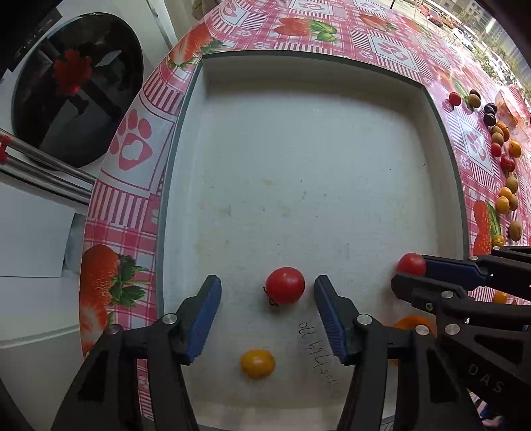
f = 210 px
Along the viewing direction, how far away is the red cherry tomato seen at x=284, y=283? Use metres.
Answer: Approximately 0.111m
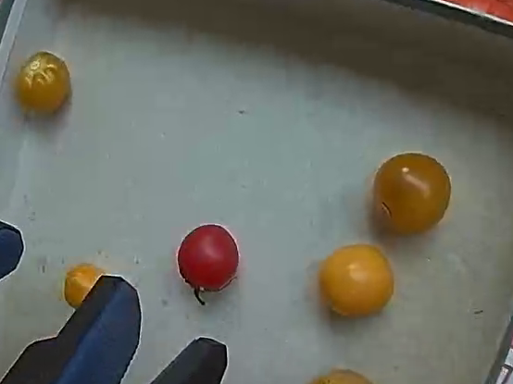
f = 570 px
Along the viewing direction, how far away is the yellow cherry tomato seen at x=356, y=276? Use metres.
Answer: Approximately 0.159m
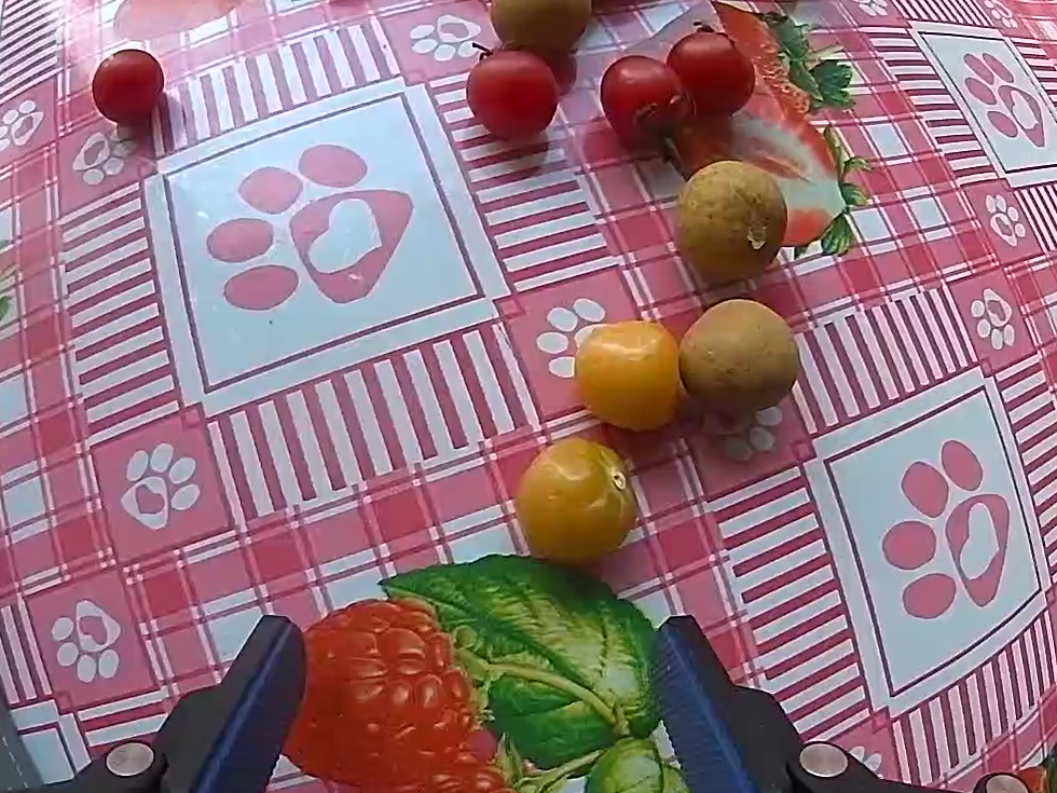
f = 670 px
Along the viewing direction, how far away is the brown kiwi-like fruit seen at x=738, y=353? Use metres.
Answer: Approximately 0.123m
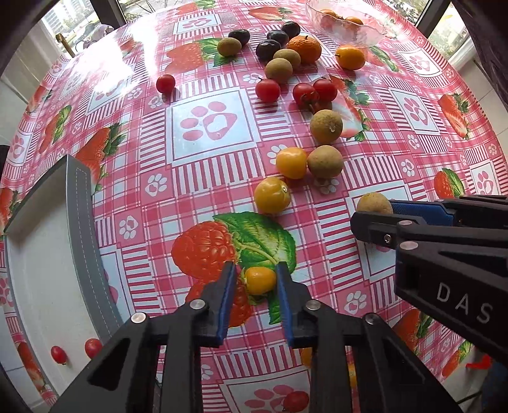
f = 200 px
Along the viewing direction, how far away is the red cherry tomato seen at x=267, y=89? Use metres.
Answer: Approximately 0.137m
